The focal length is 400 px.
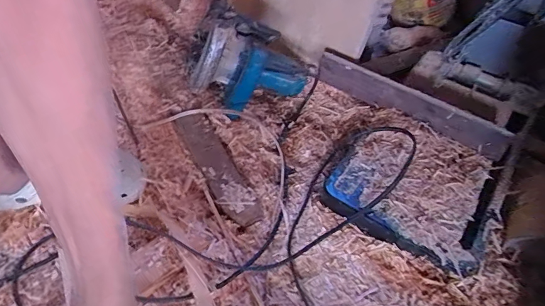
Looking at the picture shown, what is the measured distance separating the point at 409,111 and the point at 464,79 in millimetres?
217

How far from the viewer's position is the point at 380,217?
1.927ft

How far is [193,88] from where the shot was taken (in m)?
0.78

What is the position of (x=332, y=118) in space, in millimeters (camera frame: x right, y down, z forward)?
(119, -68, 794)

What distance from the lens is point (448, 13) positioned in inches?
33.99

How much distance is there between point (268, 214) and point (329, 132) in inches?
8.87

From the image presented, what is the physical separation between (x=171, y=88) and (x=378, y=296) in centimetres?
52.6

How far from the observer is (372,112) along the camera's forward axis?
0.76 meters

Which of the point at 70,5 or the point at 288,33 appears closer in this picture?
the point at 70,5

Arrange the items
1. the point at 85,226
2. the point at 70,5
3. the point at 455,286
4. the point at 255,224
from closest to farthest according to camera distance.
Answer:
the point at 70,5, the point at 85,226, the point at 455,286, the point at 255,224

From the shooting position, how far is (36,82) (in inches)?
9.39

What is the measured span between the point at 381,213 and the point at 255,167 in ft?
0.74

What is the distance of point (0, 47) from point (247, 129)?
1.772ft

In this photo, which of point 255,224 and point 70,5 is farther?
point 255,224

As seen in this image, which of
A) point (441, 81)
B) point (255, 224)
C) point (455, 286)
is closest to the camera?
point (455, 286)

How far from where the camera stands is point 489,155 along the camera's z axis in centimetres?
67.7

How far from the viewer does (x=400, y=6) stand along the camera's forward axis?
1.00 metres

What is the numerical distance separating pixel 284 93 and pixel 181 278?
421 millimetres

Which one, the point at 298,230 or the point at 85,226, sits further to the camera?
the point at 298,230

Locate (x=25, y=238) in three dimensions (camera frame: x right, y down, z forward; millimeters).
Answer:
(-376, 130, 608)

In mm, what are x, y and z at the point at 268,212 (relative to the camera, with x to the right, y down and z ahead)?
(-6, 95, 634)

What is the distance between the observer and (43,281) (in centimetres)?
55.6

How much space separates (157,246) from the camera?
555 millimetres
